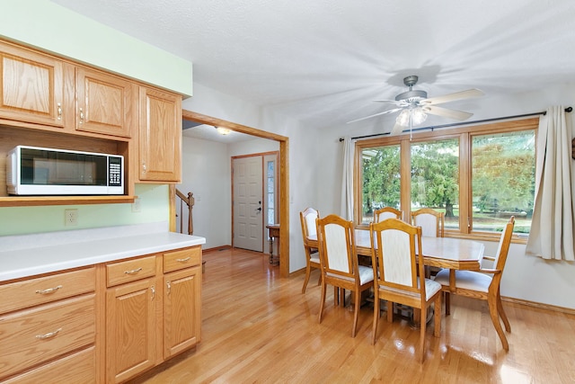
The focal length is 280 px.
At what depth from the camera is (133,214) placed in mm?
2369

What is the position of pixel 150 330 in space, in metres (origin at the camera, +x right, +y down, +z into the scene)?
(-0.93, 0.93, 1.89)

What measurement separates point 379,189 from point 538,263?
2047mm

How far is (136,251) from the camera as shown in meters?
1.79

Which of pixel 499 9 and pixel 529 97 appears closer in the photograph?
pixel 499 9

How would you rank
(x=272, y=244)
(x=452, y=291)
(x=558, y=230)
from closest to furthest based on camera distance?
(x=452, y=291) < (x=558, y=230) < (x=272, y=244)

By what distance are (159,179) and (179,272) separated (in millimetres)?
752

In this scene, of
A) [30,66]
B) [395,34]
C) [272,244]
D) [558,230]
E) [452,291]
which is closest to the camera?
[30,66]

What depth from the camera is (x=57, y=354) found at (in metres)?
1.51

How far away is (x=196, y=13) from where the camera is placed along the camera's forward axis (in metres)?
1.79

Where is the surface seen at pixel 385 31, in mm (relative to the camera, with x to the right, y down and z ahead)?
(703, -1144, 1999)

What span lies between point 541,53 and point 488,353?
247 centimetres

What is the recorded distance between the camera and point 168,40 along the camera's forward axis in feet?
6.93

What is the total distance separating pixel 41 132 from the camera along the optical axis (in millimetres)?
1886

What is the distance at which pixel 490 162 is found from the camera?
3.50 meters

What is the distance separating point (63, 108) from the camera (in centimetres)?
175

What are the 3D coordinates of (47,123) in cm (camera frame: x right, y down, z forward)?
(-146, -41, 169)

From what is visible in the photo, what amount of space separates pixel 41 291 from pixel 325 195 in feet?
13.0

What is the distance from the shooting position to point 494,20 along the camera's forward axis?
72.7 inches

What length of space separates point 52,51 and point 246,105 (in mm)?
2055

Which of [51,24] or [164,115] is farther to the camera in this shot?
[164,115]

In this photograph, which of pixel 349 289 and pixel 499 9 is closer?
pixel 499 9

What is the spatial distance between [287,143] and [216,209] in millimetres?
2720
